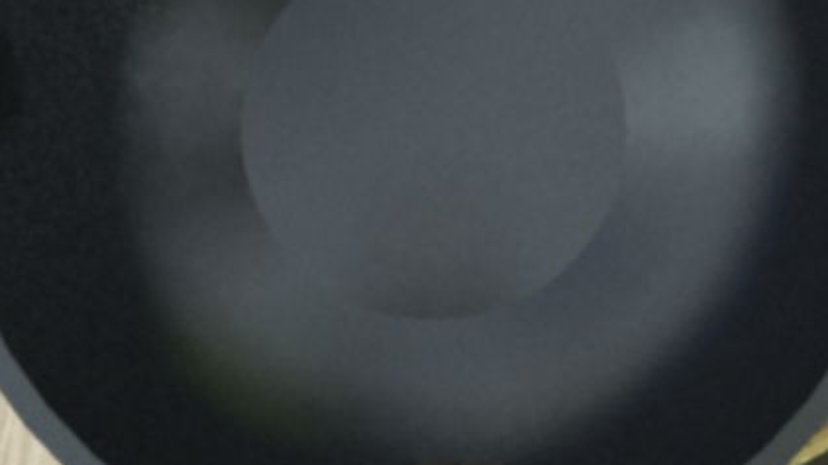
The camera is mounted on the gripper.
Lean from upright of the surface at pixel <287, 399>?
49°.
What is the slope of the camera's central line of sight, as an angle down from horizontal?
88°.
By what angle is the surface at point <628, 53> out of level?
30°.
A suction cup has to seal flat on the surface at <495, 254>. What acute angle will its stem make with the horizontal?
90°.
